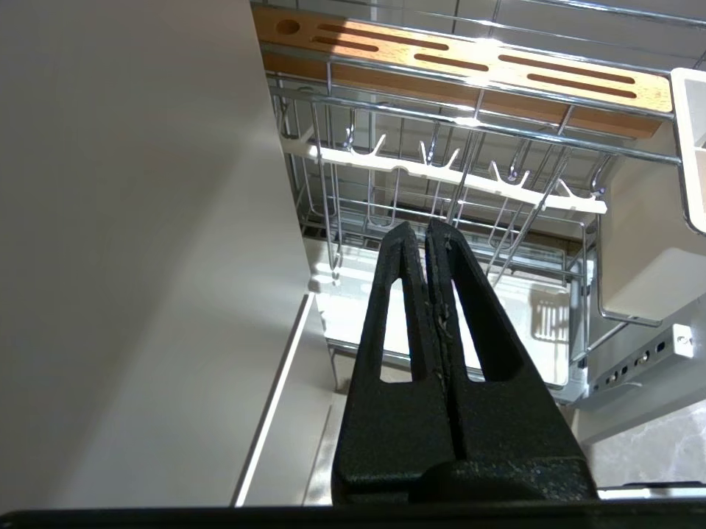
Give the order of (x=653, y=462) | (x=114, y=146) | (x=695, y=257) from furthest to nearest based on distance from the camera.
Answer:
(x=653, y=462), (x=695, y=257), (x=114, y=146)

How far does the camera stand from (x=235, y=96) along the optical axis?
0.231m

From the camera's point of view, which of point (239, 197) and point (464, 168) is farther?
point (464, 168)

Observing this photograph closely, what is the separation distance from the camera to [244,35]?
234 mm

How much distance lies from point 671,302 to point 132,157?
1.454 ft

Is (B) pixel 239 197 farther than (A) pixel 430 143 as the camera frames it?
No

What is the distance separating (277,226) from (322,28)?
0.668 feet

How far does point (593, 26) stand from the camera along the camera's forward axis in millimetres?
528

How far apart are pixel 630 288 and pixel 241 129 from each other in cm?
35.9

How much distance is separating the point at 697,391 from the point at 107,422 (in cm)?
51.8

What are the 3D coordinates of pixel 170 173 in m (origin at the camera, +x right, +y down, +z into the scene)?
(-0.069, -0.034, 0.183)

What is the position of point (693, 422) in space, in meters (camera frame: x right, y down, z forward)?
(0.588, 0.274, 0.781)

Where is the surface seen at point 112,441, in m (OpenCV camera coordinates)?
(-0.084, 0.062, 0.169)

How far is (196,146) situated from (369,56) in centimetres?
25.2

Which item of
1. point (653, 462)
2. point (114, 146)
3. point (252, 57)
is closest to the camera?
point (114, 146)

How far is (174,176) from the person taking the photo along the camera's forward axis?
7.31 inches

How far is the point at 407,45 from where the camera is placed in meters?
0.408

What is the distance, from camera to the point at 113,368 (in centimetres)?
16.5

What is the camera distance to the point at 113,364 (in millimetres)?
165

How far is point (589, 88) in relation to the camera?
38.5 cm

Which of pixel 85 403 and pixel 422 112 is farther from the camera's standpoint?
pixel 422 112

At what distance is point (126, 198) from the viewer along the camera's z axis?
0.527ft

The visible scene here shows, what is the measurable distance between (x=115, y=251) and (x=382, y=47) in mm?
324
